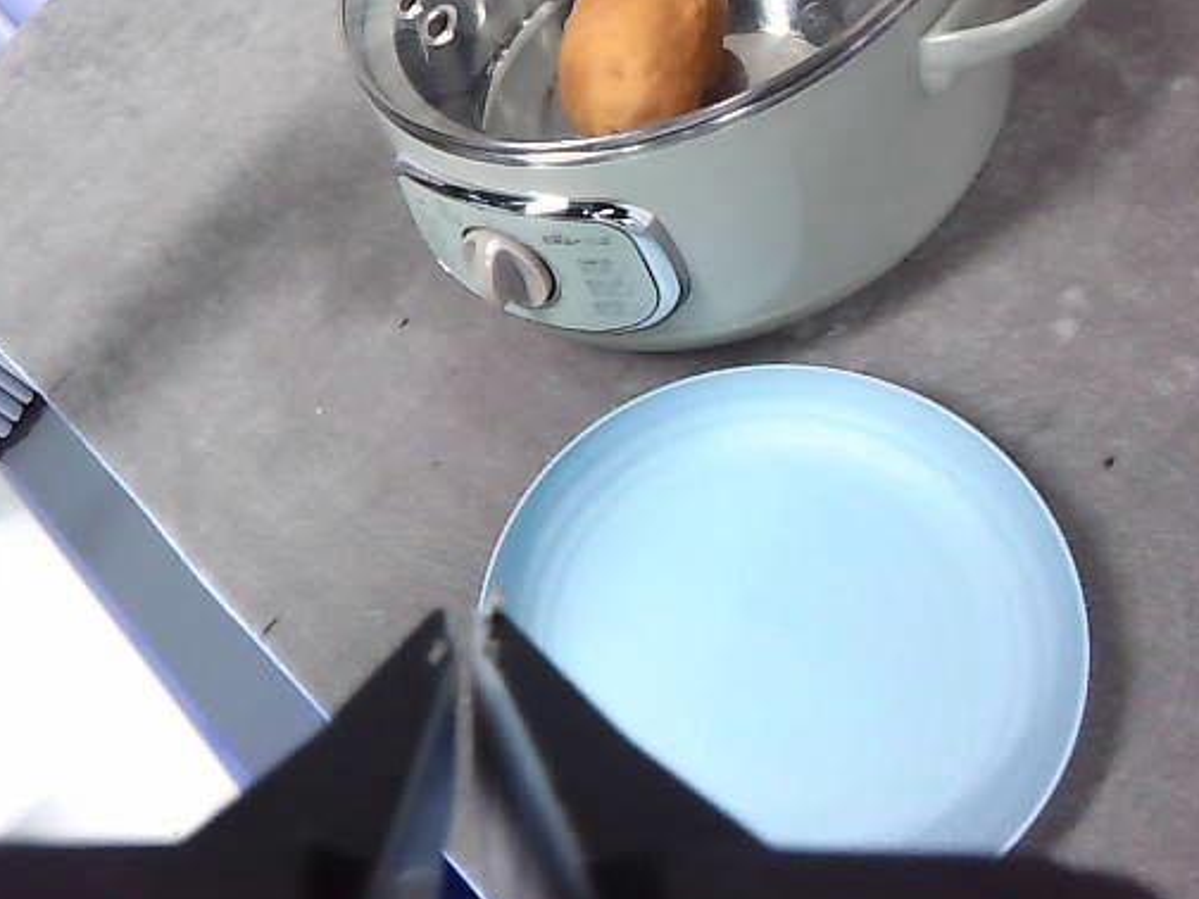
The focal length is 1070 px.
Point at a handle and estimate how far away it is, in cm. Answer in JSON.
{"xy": [948, 53], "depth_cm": 33.1}
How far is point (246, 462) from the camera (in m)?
0.52
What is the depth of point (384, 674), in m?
0.11
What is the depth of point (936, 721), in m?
0.35
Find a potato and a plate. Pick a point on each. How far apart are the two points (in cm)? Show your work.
Potato: pixel (641, 58), depth ≈ 40.9 cm
Plate: pixel (788, 569), depth ≈ 38.8 cm
Difference across the image ≈ 19.8 cm
Depth difference = 40.9 − 38.8 = 2.1 cm
Straight-line distance = √(difference across the image² + depth difference²) = √(19.8² + 2.1²) = 19.9 cm
